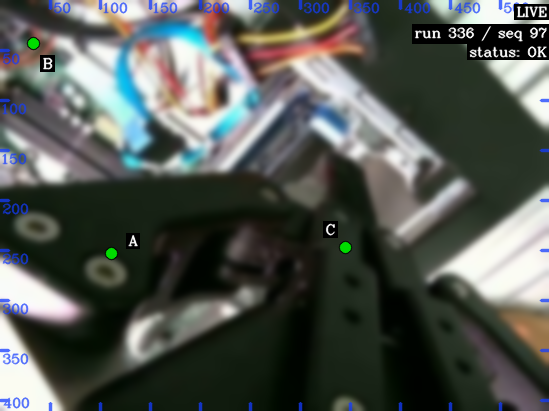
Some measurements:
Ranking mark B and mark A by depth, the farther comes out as mark B.
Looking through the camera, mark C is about 110 millimetres away.
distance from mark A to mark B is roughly 303 millimetres
